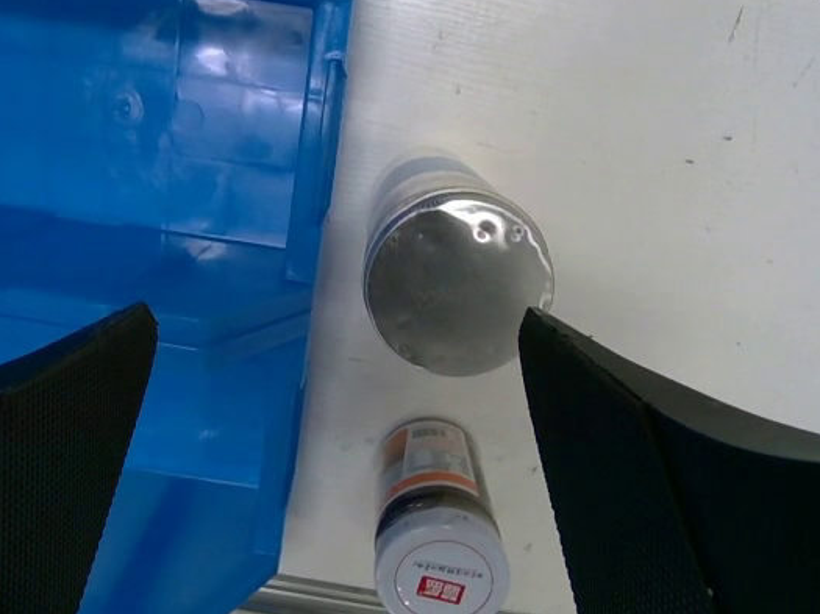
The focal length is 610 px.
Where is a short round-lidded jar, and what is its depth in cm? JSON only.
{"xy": [442, 566], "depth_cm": 27.2}
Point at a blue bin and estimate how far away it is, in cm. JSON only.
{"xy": [102, 47], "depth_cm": 31.1}
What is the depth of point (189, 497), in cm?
35.5
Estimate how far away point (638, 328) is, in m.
0.34
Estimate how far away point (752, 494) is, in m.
0.06
